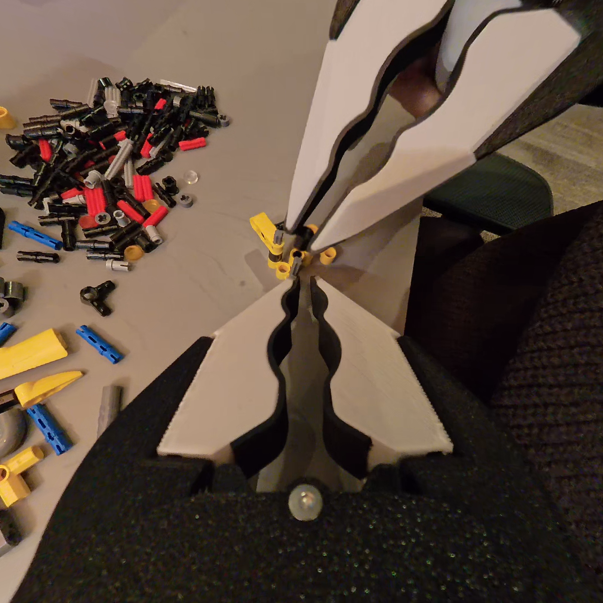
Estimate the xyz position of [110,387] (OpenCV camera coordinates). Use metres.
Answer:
(-0.084, 0.038, 0.133)

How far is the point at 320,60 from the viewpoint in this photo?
24.1cm

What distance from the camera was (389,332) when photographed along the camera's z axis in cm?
9.7

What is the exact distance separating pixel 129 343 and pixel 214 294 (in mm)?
47

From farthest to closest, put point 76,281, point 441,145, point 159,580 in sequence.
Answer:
point 76,281 > point 441,145 > point 159,580

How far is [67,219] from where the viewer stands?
0.519ft

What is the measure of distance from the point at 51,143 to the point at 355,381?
21.1 cm

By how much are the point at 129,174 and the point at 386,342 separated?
0.557 feet

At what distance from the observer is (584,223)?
0.194 m

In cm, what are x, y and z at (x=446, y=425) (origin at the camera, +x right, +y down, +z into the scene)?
(3.3, 2.9, 6.7)

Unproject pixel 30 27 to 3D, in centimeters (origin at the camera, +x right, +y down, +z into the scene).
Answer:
(-17.4, -17.5, 20.4)

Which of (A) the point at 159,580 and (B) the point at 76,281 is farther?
(B) the point at 76,281

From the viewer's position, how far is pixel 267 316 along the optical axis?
10.5 centimetres

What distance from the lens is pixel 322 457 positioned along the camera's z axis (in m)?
0.143

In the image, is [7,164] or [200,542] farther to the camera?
[7,164]

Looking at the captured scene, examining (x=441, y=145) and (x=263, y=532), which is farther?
(x=441, y=145)

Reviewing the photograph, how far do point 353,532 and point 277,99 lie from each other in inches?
9.86

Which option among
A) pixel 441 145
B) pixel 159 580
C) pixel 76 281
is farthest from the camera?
pixel 76 281

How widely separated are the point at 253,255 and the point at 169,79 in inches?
5.54

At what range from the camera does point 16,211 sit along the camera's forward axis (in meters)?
0.161

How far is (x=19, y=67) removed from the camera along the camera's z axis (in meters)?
0.192

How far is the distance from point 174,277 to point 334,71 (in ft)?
0.387

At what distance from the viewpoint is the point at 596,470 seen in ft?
0.318
